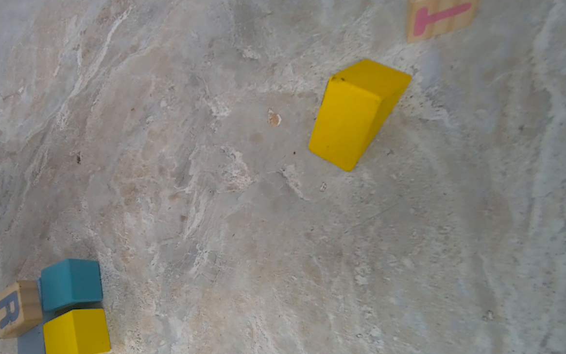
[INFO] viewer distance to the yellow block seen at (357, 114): 18.5 cm.
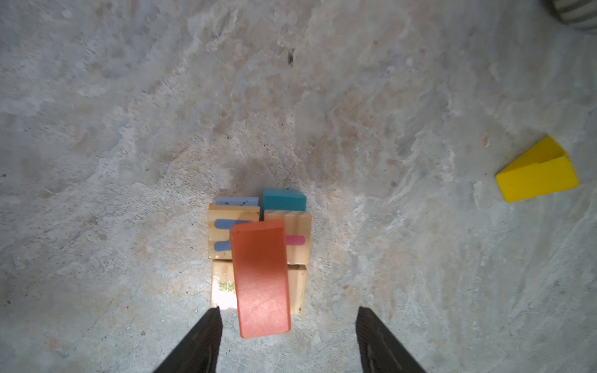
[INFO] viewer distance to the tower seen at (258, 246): 11.5 cm.
